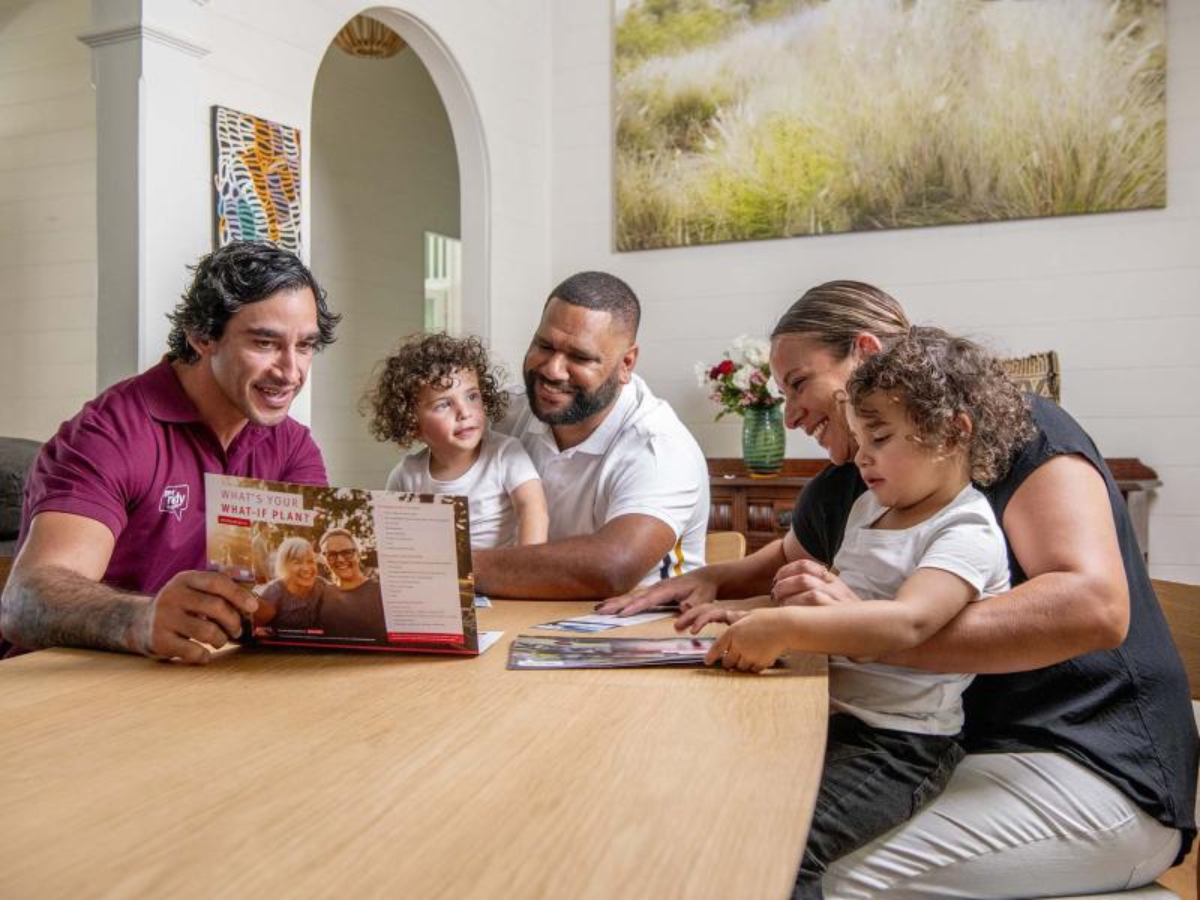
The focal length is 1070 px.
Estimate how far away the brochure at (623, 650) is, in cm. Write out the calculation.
Opposite edges: (508, 651), (708, 651)
Actual span ≈ 28.0 cm
Span in pixels = 708 - 508 = 200 px
Depth = focal length × actual span / span in pixels = 1070 × 28.0 / 200 = 149.8 cm
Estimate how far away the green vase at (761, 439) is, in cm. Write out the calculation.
Opposite edges: (764, 407), (764, 474)
Actual span ≈ 27.4 cm
Span in pixels = 474 - 407 = 67 px
Depth = focal length × actual span / span in pixels = 1070 × 27.4 / 67 = 437.6 cm
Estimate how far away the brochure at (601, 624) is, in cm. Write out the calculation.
Opposite edges: (531, 627), (670, 613)
Actual span ≈ 23.4 cm
Span in pixels = √((670 - 531)² + (627 - 613)²) = 140 px
Depth = focal length × actual span / span in pixels = 1070 × 23.4 / 140 = 178.8 cm
